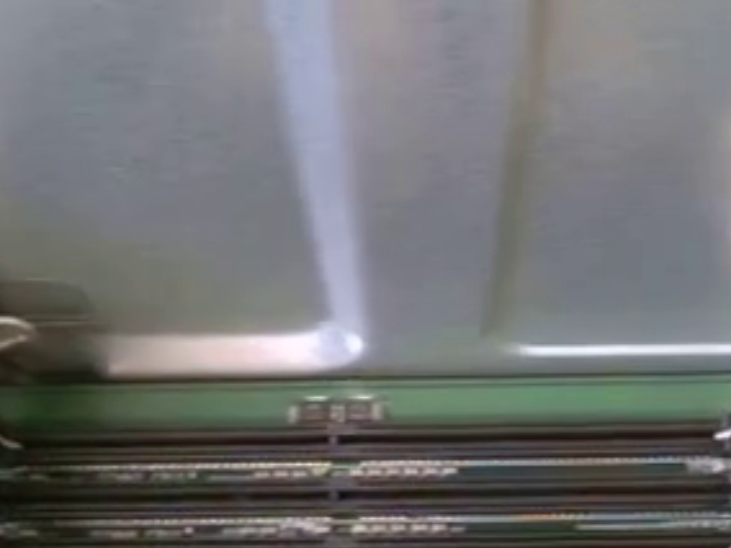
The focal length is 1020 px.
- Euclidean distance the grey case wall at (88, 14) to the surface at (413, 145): 3.9 cm.
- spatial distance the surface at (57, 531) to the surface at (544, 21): 12.8 cm.
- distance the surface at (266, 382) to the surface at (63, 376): 3.9 cm.
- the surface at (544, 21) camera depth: 10.2 cm.
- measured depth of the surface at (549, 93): 11.4 cm.
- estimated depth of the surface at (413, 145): 12.3 cm.
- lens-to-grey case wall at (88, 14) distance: 10.8 cm.
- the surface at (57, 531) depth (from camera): 18.0 cm.
